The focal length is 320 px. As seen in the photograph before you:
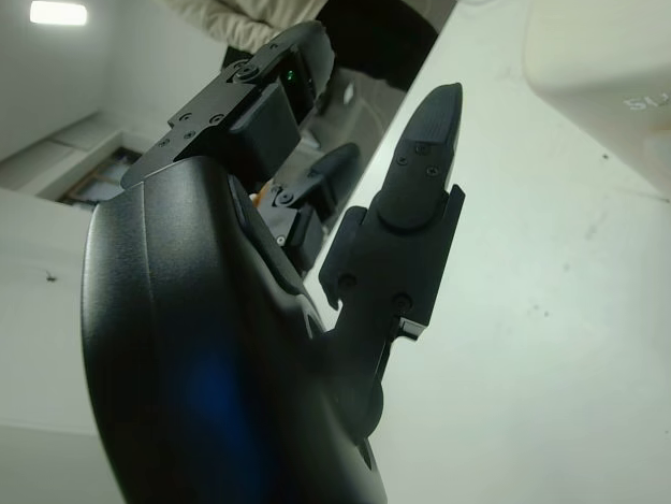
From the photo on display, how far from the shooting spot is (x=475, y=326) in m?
0.30

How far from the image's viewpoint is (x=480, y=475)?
0.860 feet

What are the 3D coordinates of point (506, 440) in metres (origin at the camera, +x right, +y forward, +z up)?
(0.132, 0.253, -0.146)

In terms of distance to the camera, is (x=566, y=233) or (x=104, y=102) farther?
(x=104, y=102)

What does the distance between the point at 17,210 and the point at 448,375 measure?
2.87 meters

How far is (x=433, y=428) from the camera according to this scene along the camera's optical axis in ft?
1.03

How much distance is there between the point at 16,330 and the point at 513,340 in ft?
7.25

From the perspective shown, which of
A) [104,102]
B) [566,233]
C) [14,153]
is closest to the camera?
[566,233]

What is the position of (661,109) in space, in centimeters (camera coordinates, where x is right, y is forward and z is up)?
(11.2, 10.6, 4.9)

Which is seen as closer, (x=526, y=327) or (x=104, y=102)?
(x=526, y=327)

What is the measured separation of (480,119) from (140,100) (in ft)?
12.16

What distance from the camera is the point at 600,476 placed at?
7.73 inches

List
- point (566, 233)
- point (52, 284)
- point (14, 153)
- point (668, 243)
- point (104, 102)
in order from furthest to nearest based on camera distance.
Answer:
1. point (104, 102)
2. point (14, 153)
3. point (52, 284)
4. point (566, 233)
5. point (668, 243)

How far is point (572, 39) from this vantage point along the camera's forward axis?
120 mm

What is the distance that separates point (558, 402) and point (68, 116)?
3.81 m

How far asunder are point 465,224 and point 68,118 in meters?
3.68

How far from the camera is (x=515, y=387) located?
0.26m

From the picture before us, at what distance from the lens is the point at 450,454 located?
0.955 feet

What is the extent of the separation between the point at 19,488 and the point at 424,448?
64.78 inches

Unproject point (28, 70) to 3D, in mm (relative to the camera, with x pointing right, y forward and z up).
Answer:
(-2219, 2155, 1310)

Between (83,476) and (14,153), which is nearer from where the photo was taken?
(83,476)

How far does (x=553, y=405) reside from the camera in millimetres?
231

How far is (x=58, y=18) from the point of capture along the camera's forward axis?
7.020ft
